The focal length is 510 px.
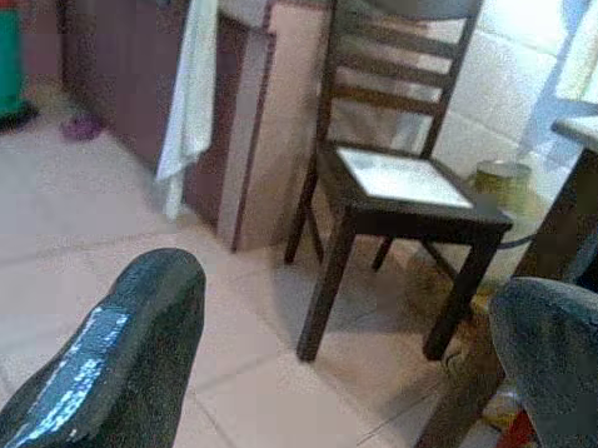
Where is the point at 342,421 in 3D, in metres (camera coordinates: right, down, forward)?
(0.085, 0.389, 0.978)

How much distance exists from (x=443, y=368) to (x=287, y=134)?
682 mm

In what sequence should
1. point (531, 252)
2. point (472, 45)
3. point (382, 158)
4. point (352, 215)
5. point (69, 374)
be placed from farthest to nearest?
point (472, 45)
point (382, 158)
point (352, 215)
point (531, 252)
point (69, 374)

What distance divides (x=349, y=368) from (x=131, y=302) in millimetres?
1075

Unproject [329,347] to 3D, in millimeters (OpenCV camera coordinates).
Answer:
(70, 280, 1140)

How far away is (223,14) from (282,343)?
77.1 centimetres

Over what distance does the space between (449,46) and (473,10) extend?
0.096 m

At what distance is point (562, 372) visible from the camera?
7.8cm

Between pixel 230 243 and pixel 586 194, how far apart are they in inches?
35.34

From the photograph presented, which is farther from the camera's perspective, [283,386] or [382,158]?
[382,158]

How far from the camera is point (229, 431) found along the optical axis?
913mm

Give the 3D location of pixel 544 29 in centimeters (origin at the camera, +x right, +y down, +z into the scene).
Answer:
(59.0, -46.6, 121.7)

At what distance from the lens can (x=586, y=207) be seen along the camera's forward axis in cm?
64.8

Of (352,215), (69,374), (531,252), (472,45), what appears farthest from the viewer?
(472,45)

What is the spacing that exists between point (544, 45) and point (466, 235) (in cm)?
56.2

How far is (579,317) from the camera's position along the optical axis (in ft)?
0.245

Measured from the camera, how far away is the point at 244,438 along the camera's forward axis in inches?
35.75

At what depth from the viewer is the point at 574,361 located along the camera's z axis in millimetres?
74

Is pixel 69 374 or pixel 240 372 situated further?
pixel 240 372

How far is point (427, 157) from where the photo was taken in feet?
4.101

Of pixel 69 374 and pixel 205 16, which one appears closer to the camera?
pixel 69 374

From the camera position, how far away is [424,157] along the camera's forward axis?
1.245m

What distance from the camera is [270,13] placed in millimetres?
1106
